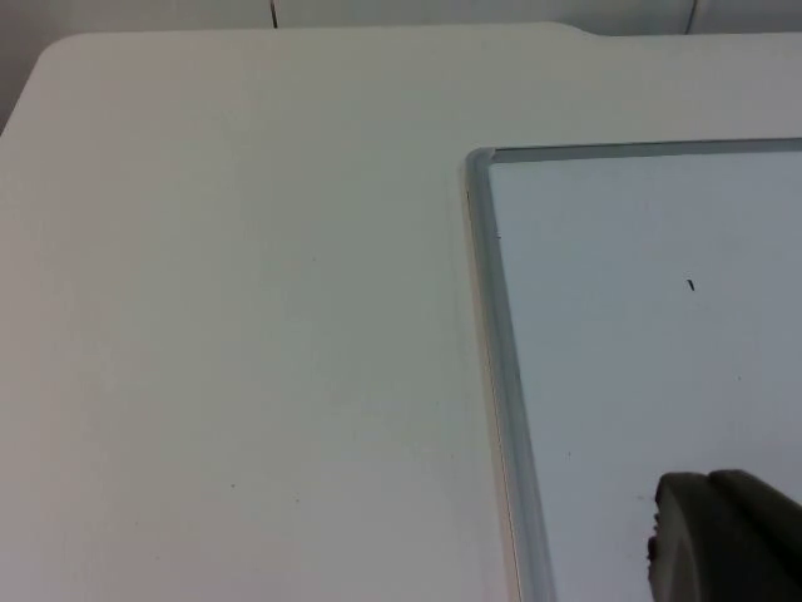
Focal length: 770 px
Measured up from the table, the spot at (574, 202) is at 0 inches.
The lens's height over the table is 15 inches.
